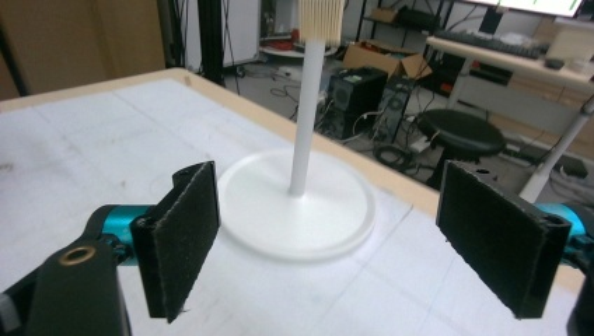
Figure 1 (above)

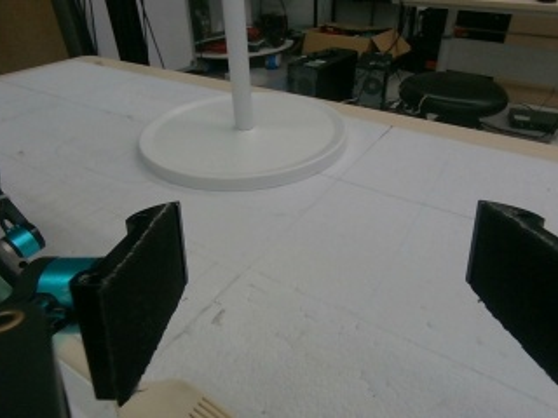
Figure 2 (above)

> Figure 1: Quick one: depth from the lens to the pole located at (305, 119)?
0.33 m
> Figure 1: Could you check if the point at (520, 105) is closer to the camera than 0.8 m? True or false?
false
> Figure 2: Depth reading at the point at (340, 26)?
2.75 m
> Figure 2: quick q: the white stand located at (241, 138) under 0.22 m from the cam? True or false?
false
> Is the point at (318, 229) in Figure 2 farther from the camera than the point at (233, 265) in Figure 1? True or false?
false
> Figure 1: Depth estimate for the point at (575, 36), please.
1.18 m
